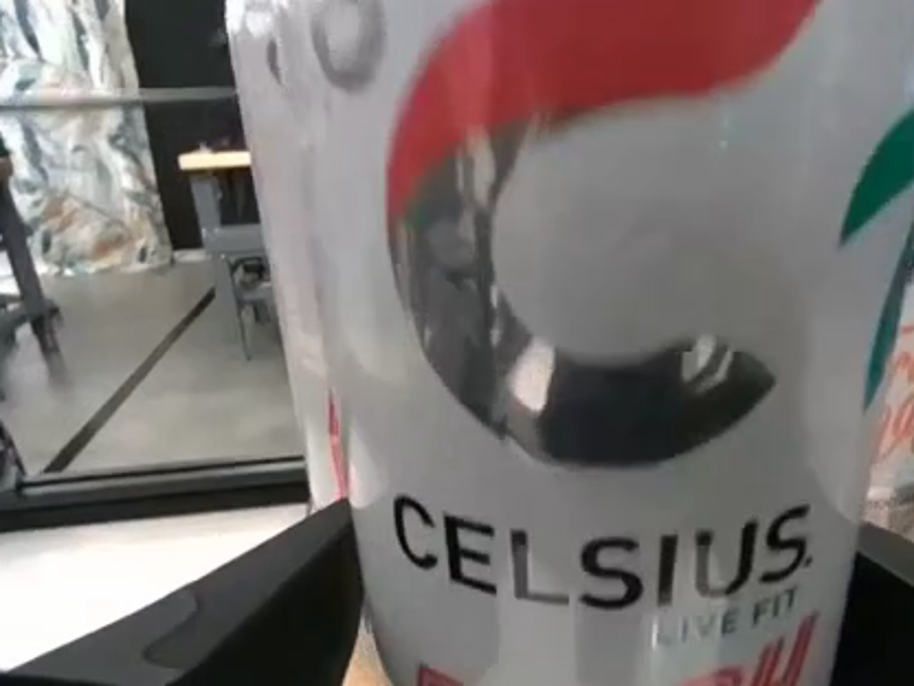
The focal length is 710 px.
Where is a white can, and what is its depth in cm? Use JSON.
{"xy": [614, 220], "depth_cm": 4.8}
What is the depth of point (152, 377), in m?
2.688
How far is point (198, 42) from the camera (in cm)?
364.6
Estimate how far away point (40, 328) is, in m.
3.115
